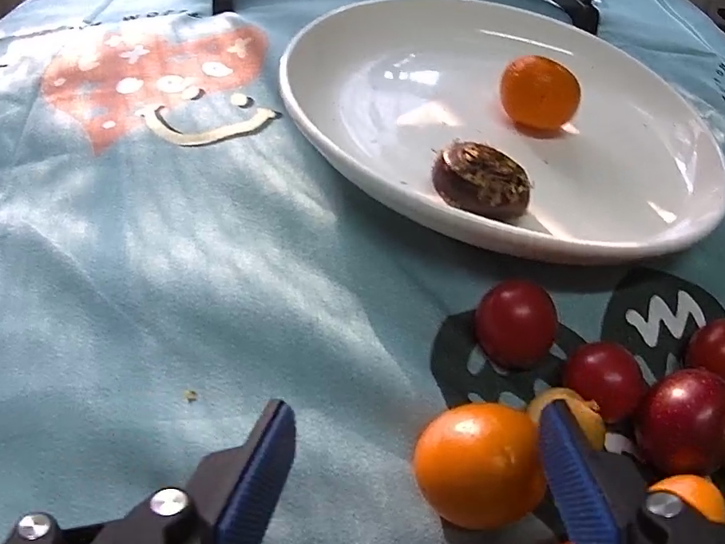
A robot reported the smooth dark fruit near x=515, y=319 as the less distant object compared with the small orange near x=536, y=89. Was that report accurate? yes
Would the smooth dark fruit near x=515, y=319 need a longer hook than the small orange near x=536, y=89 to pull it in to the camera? no
